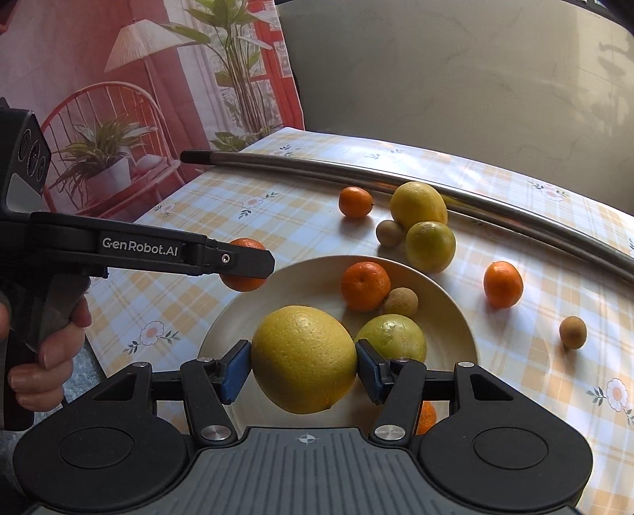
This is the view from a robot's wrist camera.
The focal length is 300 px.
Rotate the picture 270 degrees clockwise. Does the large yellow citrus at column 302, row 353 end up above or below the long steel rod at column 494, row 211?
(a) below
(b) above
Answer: a
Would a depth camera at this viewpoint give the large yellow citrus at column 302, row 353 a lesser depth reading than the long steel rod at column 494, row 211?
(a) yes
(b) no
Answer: a
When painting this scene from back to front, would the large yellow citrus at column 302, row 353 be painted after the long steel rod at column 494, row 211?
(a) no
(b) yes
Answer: b
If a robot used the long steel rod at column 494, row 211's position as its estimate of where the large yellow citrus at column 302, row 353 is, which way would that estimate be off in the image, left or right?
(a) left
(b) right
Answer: b
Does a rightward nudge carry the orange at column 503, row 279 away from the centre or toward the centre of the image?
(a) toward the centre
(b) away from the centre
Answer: b
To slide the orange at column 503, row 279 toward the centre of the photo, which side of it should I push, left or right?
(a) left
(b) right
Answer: b
